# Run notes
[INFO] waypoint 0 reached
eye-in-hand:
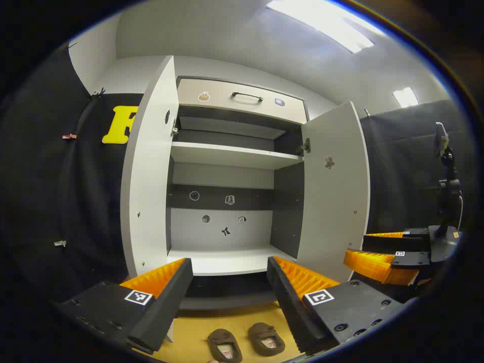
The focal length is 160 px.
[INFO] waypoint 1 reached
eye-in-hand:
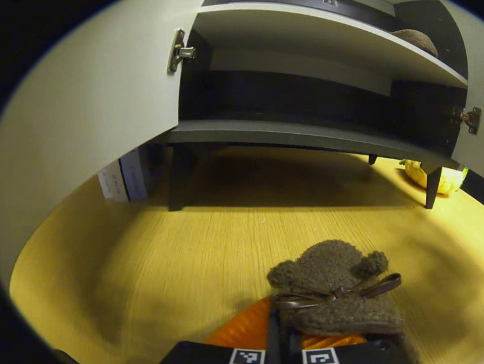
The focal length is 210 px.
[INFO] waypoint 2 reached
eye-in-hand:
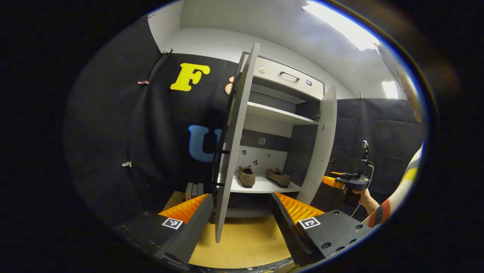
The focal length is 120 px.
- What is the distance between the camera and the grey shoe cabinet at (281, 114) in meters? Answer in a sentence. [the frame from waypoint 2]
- The scene depth at the grey shoe cabinet at (281, 114) is 0.58 m.
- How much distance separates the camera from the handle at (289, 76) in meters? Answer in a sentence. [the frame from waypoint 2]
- Measured from the camera, the handle at (289, 76) is 0.53 m away.
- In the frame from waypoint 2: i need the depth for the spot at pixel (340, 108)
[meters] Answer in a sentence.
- As far as I can tell, the spot at pixel (340, 108) is 1.02 m from the camera.
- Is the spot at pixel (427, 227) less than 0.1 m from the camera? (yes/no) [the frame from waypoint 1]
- No
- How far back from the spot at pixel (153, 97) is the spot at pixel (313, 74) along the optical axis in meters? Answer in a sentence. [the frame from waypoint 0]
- The depth gap between the spot at pixel (153, 97) and the farther spot at pixel (313, 74) is 1.32 m.
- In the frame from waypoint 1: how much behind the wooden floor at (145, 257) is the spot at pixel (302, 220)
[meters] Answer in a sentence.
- Taking the wooden floor at (145, 257) as the reference, the spot at pixel (302, 220) is farther away by 0.07 m.
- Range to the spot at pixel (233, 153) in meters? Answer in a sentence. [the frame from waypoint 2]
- Measured from the camera, the spot at pixel (233, 153) is 0.25 m away.
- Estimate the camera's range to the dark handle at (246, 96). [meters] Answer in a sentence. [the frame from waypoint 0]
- The range from the camera to the dark handle at (246, 96) is 0.53 m.
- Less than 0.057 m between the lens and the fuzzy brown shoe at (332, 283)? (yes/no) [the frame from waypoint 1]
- No
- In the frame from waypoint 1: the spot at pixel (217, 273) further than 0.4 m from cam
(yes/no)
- No
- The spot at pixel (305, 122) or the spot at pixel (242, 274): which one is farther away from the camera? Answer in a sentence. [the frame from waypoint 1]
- Ranking the spot at pixel (305, 122) and the spot at pixel (242, 274) by depth, the farther comes out as the spot at pixel (305, 122).
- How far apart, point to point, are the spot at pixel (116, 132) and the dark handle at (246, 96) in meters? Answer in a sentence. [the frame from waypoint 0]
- distance from the spot at pixel (116, 132) to the dark handle at (246, 96) is roughly 0.78 m
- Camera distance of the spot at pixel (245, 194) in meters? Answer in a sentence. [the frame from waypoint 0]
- The estimated depth of the spot at pixel (245, 194) from the camera is 0.75 m.
